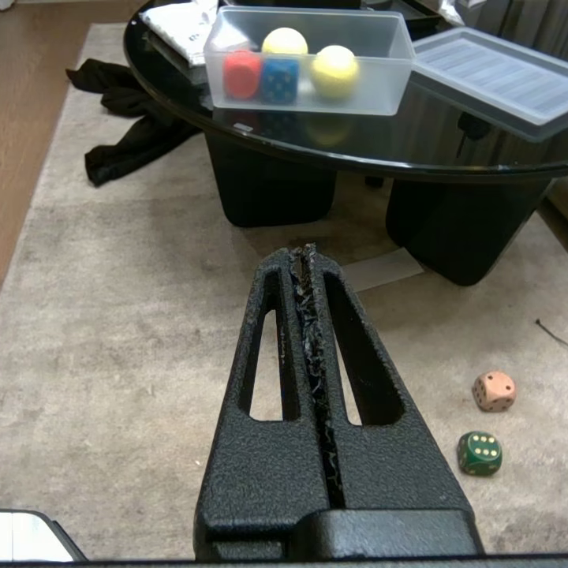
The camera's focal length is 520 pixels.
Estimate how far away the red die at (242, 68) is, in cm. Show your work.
Actual size ≈ 6.1 cm
Edges: (242, 50), (242, 100)
Size in the image = 100 − 50 = 50 px
Depth = focal length × actual size / size in the image = 520 × 6.1 / 50 = 63.4 cm
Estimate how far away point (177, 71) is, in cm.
76.2
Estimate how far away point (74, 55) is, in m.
1.844
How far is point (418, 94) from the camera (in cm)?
70.9
